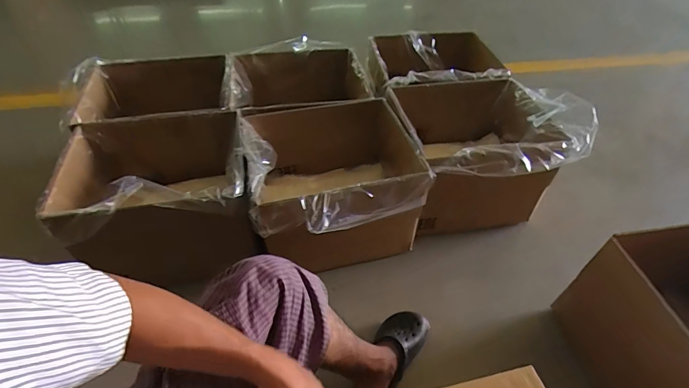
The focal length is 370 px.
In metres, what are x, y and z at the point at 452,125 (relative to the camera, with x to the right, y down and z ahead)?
(0.347, -0.218, 1.196)

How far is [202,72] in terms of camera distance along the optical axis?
1.109m

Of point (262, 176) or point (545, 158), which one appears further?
point (545, 158)

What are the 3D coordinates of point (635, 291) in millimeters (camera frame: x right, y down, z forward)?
(559, 187, 716)

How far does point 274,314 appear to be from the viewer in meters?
0.519

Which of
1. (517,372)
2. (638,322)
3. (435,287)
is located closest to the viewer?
(517,372)

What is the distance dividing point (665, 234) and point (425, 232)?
0.526 meters

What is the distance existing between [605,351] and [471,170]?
472 millimetres

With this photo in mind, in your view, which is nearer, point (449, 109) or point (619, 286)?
point (619, 286)

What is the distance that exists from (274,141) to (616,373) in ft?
3.158

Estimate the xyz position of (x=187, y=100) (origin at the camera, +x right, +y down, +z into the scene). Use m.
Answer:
(-0.480, -0.288, 1.149)

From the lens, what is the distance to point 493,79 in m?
1.075

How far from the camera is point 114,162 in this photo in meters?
0.955

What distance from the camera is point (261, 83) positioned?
1.213 metres

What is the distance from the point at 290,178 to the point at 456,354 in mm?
640

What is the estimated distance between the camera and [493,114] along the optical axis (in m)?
1.162

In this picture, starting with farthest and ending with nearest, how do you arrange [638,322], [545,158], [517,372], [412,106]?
1. [412,106]
2. [545,158]
3. [638,322]
4. [517,372]

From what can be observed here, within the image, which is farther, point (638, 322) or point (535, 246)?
point (535, 246)

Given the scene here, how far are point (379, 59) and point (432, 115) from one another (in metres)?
0.238

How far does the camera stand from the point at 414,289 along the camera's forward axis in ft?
3.266

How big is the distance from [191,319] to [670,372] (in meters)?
0.820

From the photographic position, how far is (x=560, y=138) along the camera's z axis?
93.1 centimetres

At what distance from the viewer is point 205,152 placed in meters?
1.022
